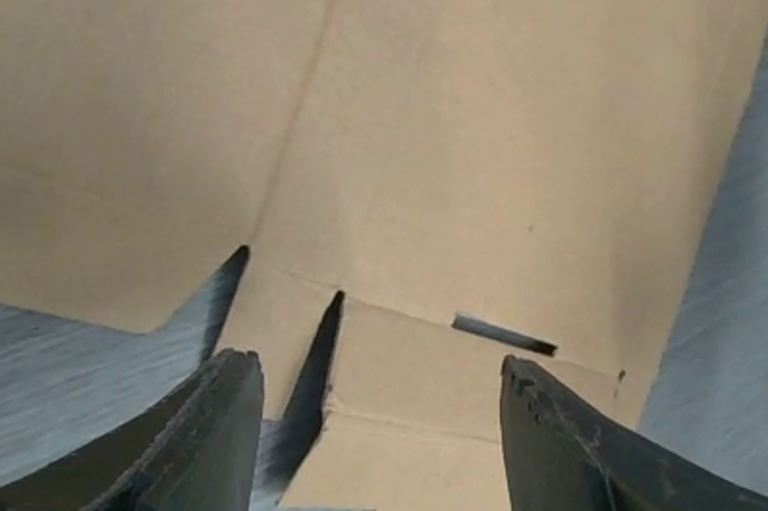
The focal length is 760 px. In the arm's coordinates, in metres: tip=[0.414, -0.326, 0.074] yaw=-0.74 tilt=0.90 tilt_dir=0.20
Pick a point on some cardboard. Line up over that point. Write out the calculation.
Cardboard: at (429, 58)
Going straight down, the gripper lands at: (254, 319)
Error right in the picture ≈ 0.053 m
Error up in the picture ≈ 0.067 m
Picture right, in the arm's axes = (cos(yaw), sin(yaw)) = (cos(-0.74), sin(-0.74)) = (0.738, -0.674)
Picture up, in the arm's axes = (-sin(yaw), cos(yaw)) = (0.674, 0.738)
Move = error right × picture right + error up × picture up = 0.053 × (0.738, -0.674) + 0.067 × (0.674, 0.738) = (0.084, 0.014) m
Goal = tip + move = (0.414, -0.326) + (0.084, 0.014) = (0.498, -0.312) m
Distance to move = √(0.084² + 0.014²) = 0.085 m
Lined up before the move (within 0.02 m)? 0.085 ≥ 0.02, so no
